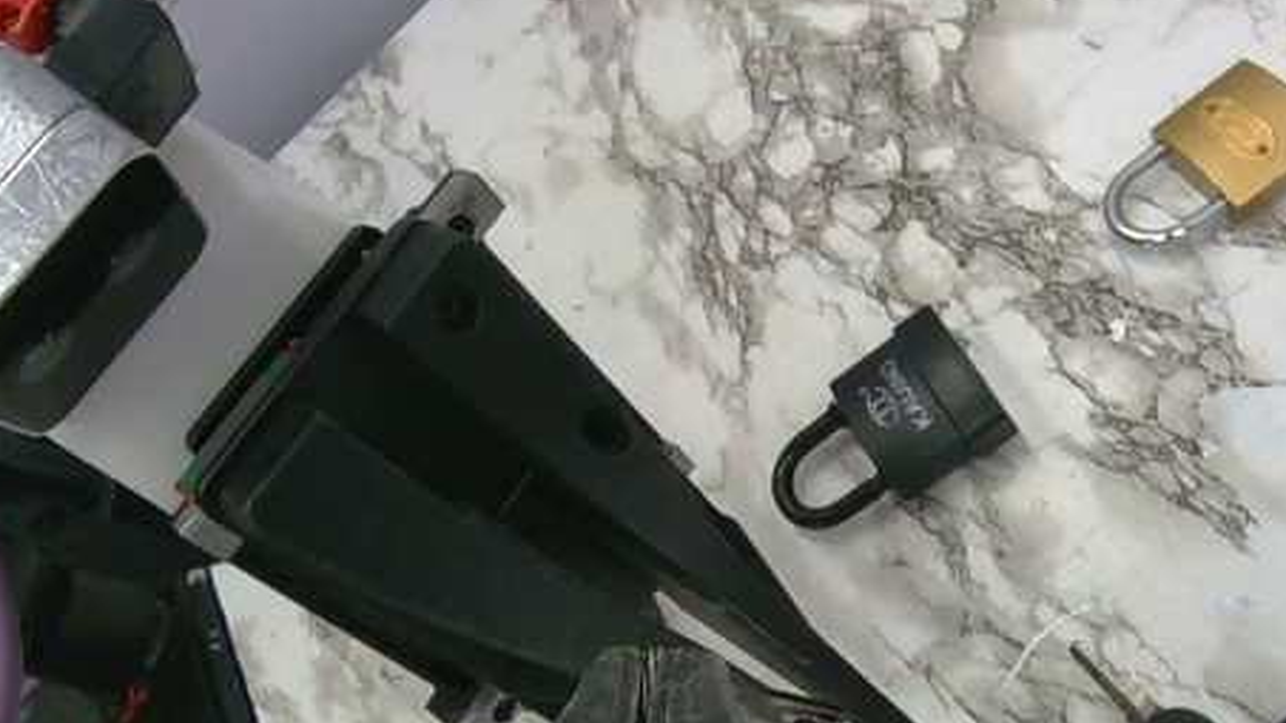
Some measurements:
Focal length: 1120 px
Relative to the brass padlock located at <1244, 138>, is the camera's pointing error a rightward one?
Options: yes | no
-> no
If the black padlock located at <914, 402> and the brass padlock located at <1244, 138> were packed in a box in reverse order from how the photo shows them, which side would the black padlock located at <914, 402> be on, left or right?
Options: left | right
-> right
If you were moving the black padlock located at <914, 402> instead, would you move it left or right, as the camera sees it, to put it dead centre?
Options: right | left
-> left
